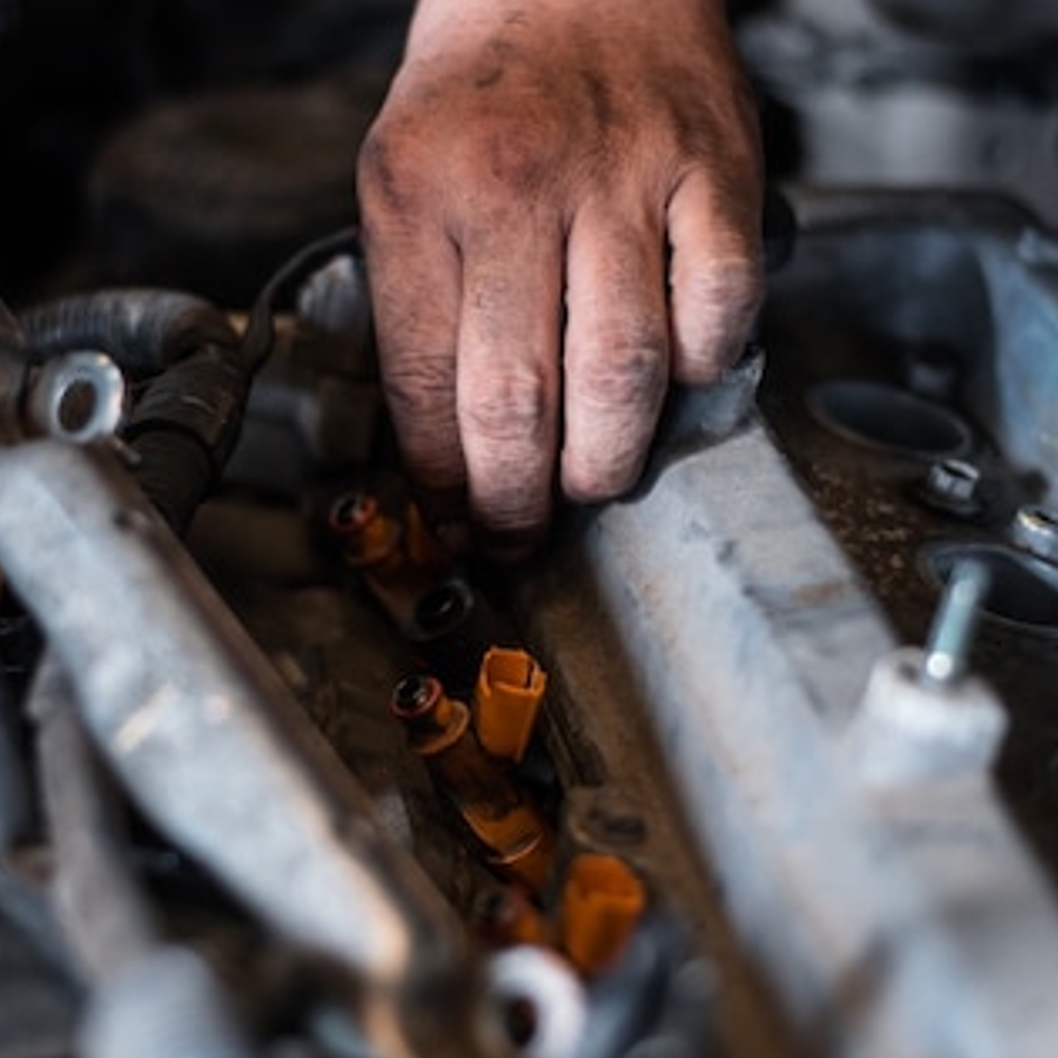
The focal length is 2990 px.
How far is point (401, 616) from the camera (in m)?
0.834
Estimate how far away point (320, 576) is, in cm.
84.8
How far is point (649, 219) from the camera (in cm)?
81.0
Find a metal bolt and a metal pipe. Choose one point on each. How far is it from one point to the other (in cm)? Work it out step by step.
Metal bolt: pixel (955, 626), depth ≈ 65.0 cm
Metal pipe: pixel (152, 649), depth ≈ 65.5 cm
Offset in the image plane ≈ 17.5 cm
Depth offset = 65.5 - 65.0 = 0.5 cm
Total distance = sqrt(offset in the image plane^2 + depth offset^2) = sqrt(17.5^2 + 0.5^2) = 17.5 cm
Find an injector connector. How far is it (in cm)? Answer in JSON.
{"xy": [475, 780], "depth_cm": 76.7}
